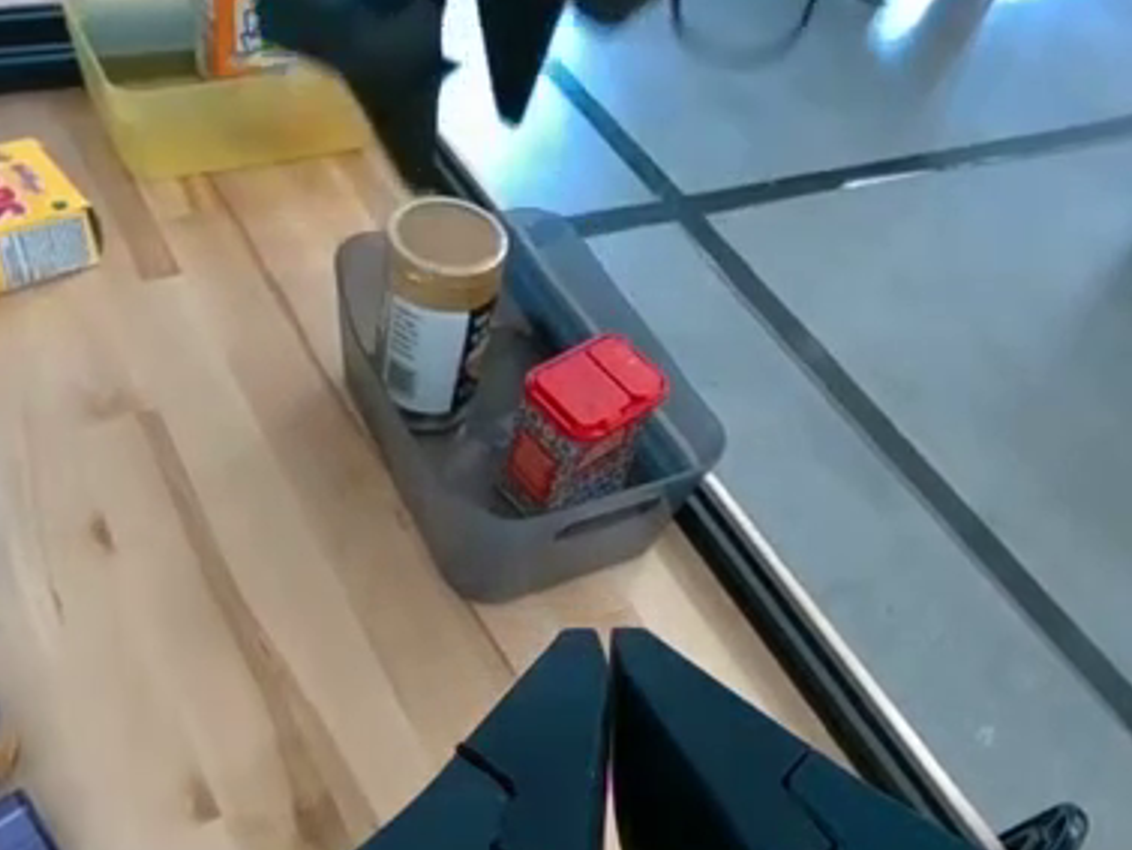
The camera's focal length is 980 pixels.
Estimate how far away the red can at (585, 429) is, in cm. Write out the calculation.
Actual size ≈ 6.0 cm
Edges: (522, 400), (634, 452)
Size in the image = sqrt((634 - 522)^2 + (452 - 400)^2) = 123 px
Distance from the camera = focal length * actual size / size in the image = 980 * 6.0 / 123 = 47.8 cm
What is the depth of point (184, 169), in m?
0.624
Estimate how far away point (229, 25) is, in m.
0.596
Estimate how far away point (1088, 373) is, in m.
2.170
